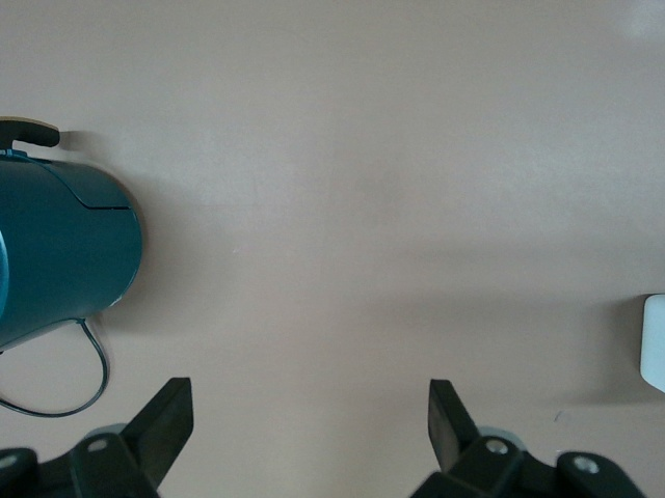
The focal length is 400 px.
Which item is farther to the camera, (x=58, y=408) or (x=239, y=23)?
(x=58, y=408)

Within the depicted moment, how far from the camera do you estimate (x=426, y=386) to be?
63.1cm

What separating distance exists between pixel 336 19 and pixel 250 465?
0.696 m

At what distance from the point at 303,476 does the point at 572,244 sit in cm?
55.8

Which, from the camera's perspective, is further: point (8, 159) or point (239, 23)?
point (239, 23)

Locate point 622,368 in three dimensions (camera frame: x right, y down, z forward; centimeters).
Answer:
(45.2, 18.2, 62.8)

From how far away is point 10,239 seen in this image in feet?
1.195

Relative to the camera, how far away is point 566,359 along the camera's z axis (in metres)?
0.626

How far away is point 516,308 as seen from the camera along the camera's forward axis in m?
0.617

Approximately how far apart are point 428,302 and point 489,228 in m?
0.144

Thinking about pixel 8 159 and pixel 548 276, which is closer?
pixel 8 159

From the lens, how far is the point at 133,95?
58.2 centimetres

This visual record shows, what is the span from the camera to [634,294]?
61.5 cm

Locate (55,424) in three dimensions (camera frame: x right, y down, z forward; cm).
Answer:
(-44.9, 27.5, 63.9)

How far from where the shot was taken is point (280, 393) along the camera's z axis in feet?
2.076

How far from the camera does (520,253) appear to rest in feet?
1.994

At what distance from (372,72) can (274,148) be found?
179 millimetres
